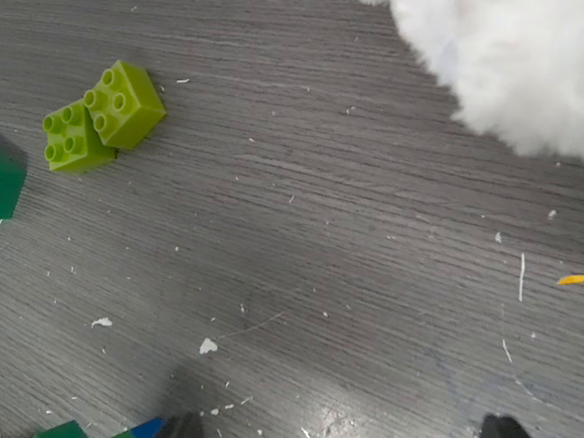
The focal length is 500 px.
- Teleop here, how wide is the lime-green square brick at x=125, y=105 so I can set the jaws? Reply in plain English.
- Width-wise, the lime-green square brick at x=125, y=105 comes in at 0.039 m.
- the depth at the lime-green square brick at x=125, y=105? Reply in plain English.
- The distance from the camera to the lime-green square brick at x=125, y=105 is 0.262 m.
